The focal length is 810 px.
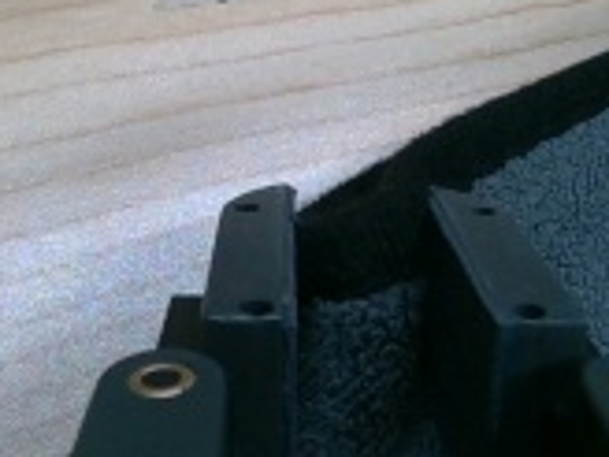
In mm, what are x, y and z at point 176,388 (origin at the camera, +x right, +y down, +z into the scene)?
(-11, 13, 68)

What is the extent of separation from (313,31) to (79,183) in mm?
54

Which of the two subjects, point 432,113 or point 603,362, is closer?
point 603,362

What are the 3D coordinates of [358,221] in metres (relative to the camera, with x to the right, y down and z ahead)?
(0.006, -0.001, 0.098)

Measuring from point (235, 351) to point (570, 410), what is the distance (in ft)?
0.097

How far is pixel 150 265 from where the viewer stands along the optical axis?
111mm

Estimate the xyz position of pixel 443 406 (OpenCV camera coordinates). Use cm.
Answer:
(1.5, 1.9, 8.8)

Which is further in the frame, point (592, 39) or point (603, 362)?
point (592, 39)

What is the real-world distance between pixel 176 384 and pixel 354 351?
3.0cm

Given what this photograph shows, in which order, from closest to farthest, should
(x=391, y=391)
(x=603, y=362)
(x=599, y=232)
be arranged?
(x=603, y=362) < (x=391, y=391) < (x=599, y=232)

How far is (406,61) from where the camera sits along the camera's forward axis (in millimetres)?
148

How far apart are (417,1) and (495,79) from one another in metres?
0.022

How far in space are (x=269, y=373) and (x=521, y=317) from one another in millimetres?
24

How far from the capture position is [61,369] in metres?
0.100

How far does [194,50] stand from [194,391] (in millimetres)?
79

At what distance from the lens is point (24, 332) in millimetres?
101

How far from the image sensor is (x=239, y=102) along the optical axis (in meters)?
0.130

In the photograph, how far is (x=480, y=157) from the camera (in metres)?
0.123

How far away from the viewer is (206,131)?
12.5 centimetres

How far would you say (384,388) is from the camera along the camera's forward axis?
0.304 ft

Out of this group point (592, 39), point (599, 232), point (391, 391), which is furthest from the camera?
point (592, 39)

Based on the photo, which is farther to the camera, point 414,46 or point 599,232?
point 414,46

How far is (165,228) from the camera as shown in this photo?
114 millimetres
